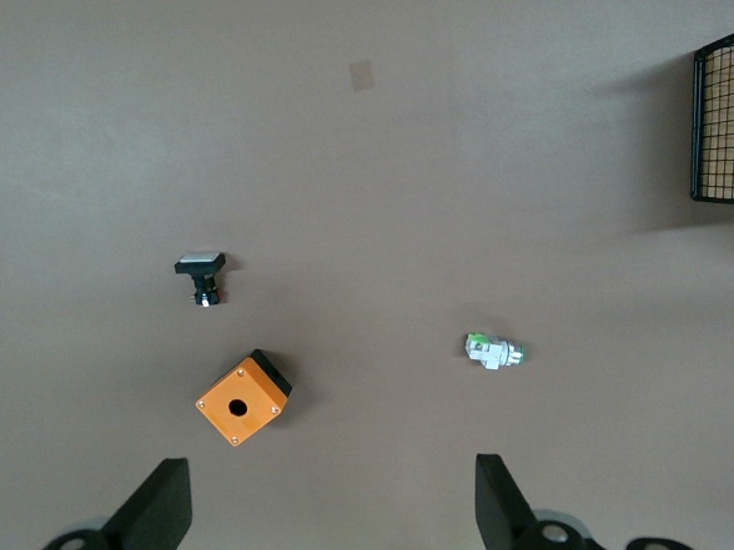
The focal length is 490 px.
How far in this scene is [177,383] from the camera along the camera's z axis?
617 millimetres

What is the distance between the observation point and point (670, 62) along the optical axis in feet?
1.66

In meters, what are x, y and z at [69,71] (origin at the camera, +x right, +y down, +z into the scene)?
(-0.336, -0.230, 0.545)

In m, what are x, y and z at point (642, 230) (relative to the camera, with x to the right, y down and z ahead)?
(0.311, -0.051, 0.544)

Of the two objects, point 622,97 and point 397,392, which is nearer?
point 622,97

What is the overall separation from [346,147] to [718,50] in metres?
0.39

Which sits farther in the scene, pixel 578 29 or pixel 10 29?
pixel 10 29

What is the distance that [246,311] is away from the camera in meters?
0.59

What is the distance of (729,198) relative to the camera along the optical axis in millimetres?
505

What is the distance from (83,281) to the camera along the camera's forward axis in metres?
0.60

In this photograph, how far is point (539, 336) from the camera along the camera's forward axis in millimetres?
576

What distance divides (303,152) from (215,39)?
6.04 inches

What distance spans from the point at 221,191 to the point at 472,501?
506 millimetres

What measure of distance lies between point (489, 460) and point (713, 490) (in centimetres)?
64.7

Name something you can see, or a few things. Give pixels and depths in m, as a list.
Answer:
- green-tipped white switch (493, 351): 0.549 m
- orange box (242, 399): 0.546 m
- black-and-white switch (200, 276): 0.561 m

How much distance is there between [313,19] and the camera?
1.703ft

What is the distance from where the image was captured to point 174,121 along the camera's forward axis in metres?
0.55

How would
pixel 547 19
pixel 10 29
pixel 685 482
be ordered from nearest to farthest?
1. pixel 547 19
2. pixel 10 29
3. pixel 685 482
